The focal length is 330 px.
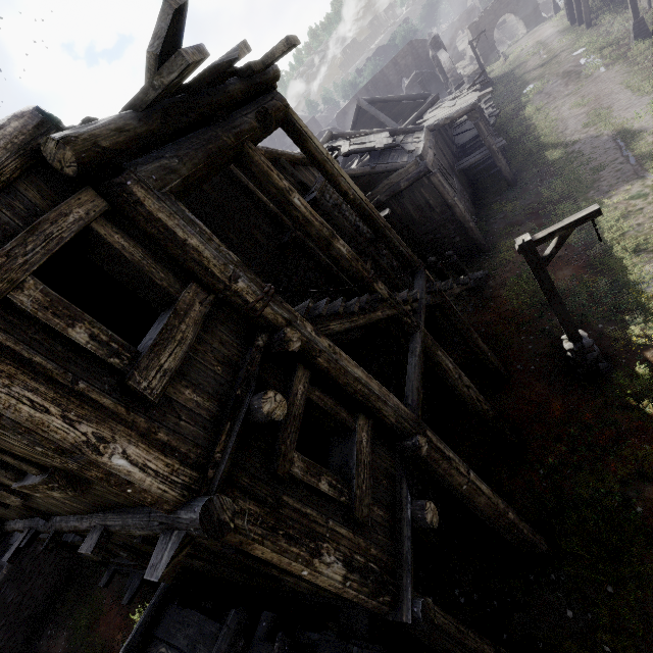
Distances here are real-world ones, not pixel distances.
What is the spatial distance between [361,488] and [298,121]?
6.74m

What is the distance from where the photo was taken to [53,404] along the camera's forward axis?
90.2 inches

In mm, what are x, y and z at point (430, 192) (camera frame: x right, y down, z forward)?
(4718, -6113, 14875)

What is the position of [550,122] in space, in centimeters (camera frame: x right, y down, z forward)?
(1350, -1227, 1969)

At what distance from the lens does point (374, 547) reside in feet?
12.9

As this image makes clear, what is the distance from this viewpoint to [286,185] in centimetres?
528

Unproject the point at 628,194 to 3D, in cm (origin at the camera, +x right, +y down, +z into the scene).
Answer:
(1141, -500, 1235)

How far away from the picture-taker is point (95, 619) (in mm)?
11781

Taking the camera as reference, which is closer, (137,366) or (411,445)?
(137,366)

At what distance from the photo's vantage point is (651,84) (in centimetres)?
1575

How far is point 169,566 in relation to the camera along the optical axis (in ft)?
8.17

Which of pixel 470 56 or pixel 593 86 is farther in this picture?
pixel 470 56

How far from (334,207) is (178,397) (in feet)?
31.6

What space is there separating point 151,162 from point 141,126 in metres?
0.34

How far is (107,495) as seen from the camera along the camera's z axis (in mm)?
3027

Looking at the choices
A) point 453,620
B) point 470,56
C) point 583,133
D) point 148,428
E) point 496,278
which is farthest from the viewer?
point 470,56

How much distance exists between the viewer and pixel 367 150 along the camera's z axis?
49.8 ft

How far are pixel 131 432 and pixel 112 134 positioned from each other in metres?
2.71

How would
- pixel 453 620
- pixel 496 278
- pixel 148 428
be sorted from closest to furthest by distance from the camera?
pixel 148 428 < pixel 453 620 < pixel 496 278

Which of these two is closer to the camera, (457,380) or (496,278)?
(457,380)

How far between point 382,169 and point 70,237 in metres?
14.5

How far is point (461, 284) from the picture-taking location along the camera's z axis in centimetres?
1072

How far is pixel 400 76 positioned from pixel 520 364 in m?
55.9
